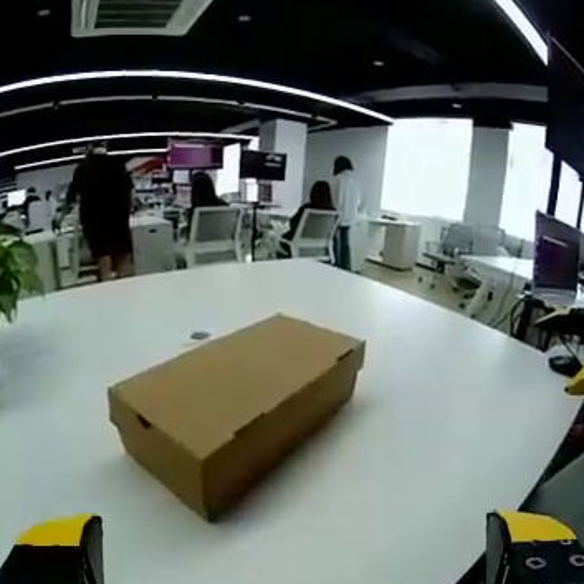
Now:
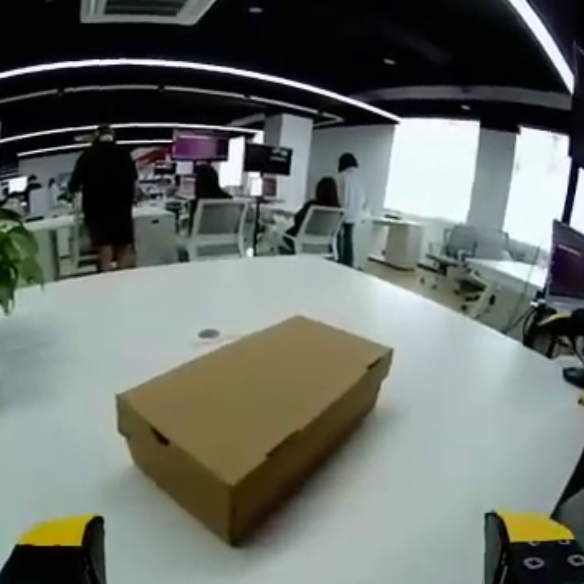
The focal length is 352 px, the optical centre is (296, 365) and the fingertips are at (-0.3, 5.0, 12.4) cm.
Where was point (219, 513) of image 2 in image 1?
[195, 490]
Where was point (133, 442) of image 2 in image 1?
[123, 431]
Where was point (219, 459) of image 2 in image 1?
[192, 438]
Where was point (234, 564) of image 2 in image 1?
[211, 539]
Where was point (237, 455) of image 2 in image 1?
[209, 435]
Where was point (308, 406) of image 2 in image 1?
[278, 392]
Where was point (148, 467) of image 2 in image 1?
[137, 454]
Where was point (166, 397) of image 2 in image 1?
[151, 388]
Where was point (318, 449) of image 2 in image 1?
[292, 433]
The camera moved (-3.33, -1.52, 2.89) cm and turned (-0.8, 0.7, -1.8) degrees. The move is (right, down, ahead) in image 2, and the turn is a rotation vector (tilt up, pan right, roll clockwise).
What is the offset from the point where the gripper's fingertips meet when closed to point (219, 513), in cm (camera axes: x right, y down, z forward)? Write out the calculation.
Match in image 1: (195, 490)
Lens distortion: large, but it has little effect on this depth
With the camera's turn undone = (195, 490) rotated by (0.8, -0.7, 1.8) degrees = (187, 482)
Parallax in x = 187 - 219 = -32 px
Pixels from centre = 187 - 296 = -109 px
Depth = (focal length * move right - pixels from centre * move ahead) / parallax = (352 * (-3.33) - (-109) * 2.89) / (-32) = (-1172.16 - (-315.01)) / (-32) = -857.15 / (-32) = 26.8 cm
Right of the camera: about -6.4 cm
Down from the camera: about 12.2 cm
Offset = (right, down, depth) - fingertips = (-6.4, 12.2, 26.8) - (-0.3, 5.0, 12.4) = (-6.1, 7.2, 14.4) cm
Would closing now pinch that exact spot? no
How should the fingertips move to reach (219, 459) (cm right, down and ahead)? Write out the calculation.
Match in image 1: (192, 438)
Lens distortion: small
With the camera's turn undone = (192, 438) rotated by (0.8, -0.7, 1.8) degrees = (185, 430)
Parallax in x = 185 - 219 = -34 px
Pixels from centre = 185 - 296 = -111 px
Depth = (focal length * move right - pixels from centre * move ahead) / parallax = (352 * (-3.33) - (-111) * 2.89) / (-34) = (-1172.16 - (-320.79)) / (-34) = -851.37 / (-34) = 25.0 cm
Right of the camera: about -5.7 cm
Down from the camera: about 7.0 cm
Offset = (right, down, depth) - fingertips = (-5.7, 7.0, 25.0) - (-0.3, 5.0, 12.4) = (-5.4, 2.0, 12.6) cm
Would closing now pinch that exact spot? no
